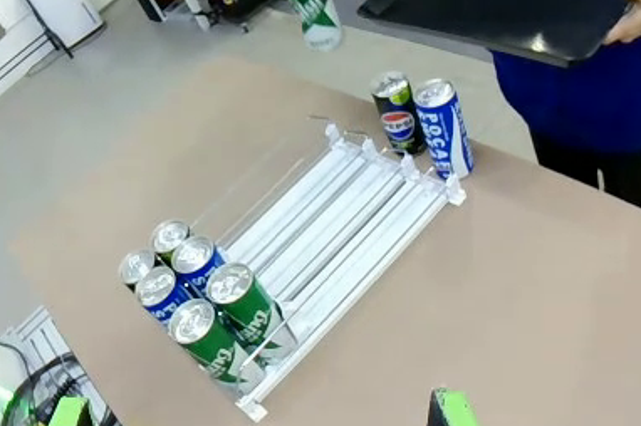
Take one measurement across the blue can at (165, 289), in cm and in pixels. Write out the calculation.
True size: about 4.8 cm
Endpoints: (146, 309), (177, 278)
Size in the image = sqrt((177 - 146)^2 + (309 - 278)^2) = 44 px
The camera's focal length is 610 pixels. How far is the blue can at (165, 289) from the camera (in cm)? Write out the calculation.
Depth = focal length * true size / size in the image = 610 * 4.8 / 44 = 66.5 cm
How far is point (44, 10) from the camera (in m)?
3.808
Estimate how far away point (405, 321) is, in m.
0.672
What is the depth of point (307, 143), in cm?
94.0
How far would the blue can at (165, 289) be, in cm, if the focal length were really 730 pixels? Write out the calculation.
Depth = focal length * true size / size in the image = 730 * 4.8 / 44 = 79.6 cm
